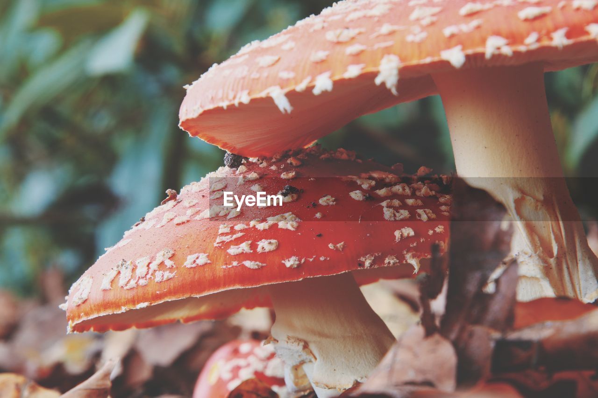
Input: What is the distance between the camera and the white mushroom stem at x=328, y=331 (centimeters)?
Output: That's 26.2 centimeters.
